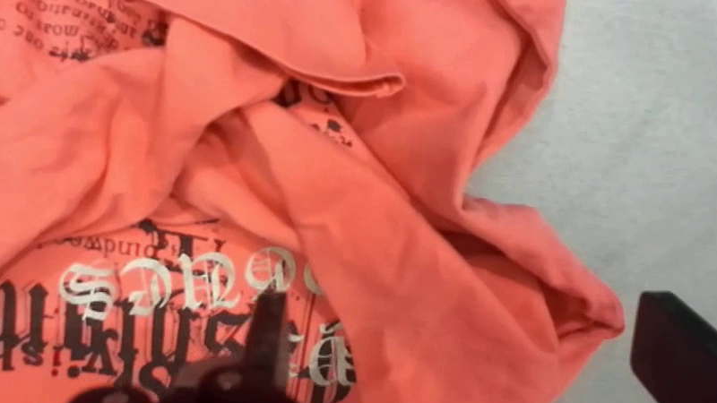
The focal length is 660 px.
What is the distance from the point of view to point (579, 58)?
0.988 ft

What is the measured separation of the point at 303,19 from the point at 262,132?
45mm

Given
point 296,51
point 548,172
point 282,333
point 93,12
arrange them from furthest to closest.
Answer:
point 548,172 → point 93,12 → point 296,51 → point 282,333

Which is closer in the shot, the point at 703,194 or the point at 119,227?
the point at 119,227

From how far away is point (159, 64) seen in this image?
0.24 meters

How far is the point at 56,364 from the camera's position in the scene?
28.3cm

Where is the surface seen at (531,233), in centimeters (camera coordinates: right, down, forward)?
(6.7, 1.3, 25.8)

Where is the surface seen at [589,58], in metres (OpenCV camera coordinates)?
(0.103, -0.064, 0.302)

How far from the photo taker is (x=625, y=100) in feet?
1.00

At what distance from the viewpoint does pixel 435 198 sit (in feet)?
0.84

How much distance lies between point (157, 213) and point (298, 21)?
0.336ft

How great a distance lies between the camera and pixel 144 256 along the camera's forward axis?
0.936ft

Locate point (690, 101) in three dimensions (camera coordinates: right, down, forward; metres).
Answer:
(0.152, -0.045, 0.310)

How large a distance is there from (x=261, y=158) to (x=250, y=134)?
11 millimetres

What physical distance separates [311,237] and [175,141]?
2.54 inches

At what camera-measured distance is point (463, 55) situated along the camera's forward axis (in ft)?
0.84

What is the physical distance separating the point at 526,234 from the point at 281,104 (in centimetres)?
10.8

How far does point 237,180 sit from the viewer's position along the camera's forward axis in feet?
0.88

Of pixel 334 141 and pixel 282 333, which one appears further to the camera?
pixel 334 141

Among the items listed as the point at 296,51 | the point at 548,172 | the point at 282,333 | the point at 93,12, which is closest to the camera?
the point at 282,333

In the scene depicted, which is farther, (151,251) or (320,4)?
(151,251)

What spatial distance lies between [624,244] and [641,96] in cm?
6.9

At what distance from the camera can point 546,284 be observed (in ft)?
0.94
